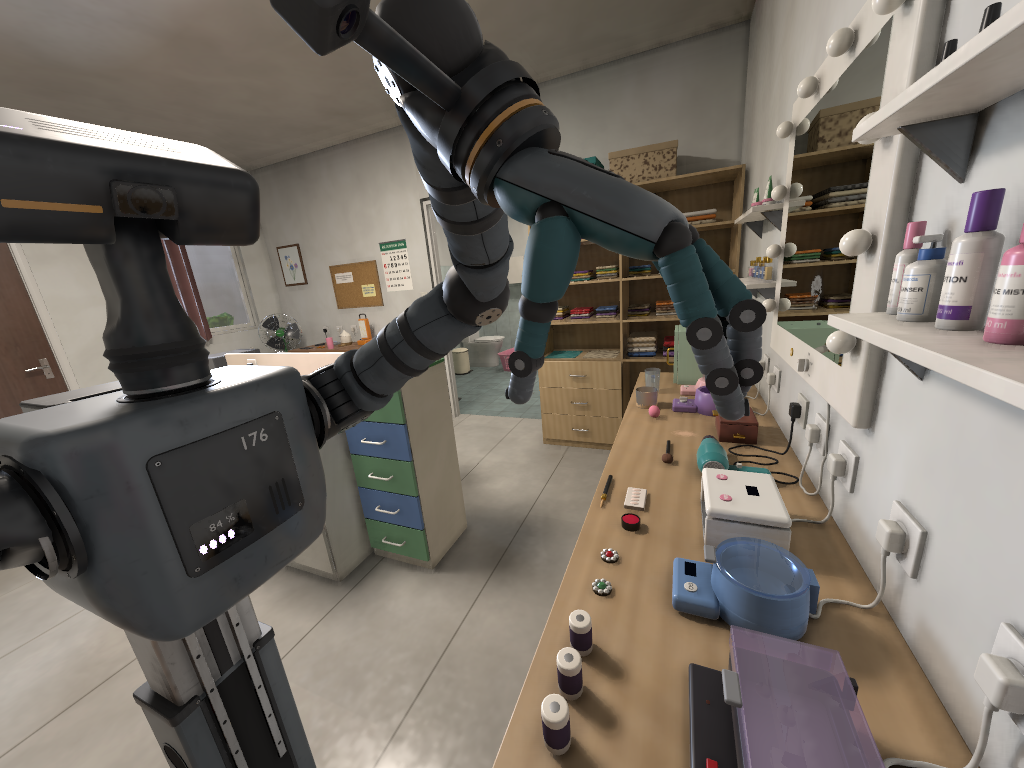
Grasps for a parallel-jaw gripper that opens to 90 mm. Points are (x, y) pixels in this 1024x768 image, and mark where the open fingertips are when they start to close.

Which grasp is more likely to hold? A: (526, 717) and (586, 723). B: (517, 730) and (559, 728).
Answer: A

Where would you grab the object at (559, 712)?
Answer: [[534, 724], [576, 723]]

